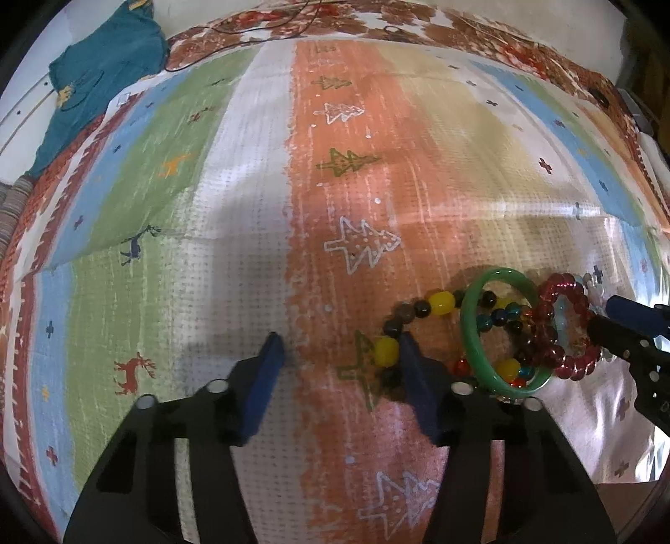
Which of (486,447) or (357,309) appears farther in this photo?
(357,309)

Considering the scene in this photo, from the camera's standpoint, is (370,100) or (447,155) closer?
(447,155)

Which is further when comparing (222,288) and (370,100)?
(370,100)

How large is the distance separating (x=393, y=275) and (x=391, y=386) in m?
0.055

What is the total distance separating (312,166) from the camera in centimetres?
16.0

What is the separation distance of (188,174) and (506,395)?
24.2 cm

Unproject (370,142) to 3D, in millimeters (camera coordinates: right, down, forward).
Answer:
(23, -99, 172)

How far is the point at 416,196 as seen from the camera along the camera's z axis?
150mm

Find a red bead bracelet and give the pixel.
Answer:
(565,327)

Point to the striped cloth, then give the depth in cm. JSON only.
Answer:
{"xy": [235, 209], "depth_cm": 14.3}

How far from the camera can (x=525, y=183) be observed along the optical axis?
0.513ft

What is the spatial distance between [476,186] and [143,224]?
235 mm

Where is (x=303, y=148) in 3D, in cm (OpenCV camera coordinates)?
(-2.6, -9.2, 16.8)

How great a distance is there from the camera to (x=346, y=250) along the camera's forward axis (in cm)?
13.6

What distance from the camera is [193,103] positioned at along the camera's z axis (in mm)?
213

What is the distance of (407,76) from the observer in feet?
0.758

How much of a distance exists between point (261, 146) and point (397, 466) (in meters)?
0.215

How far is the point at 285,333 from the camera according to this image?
116 millimetres

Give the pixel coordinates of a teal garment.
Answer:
[104, 79]

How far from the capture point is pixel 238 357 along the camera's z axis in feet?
0.357

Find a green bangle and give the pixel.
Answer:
(498, 330)
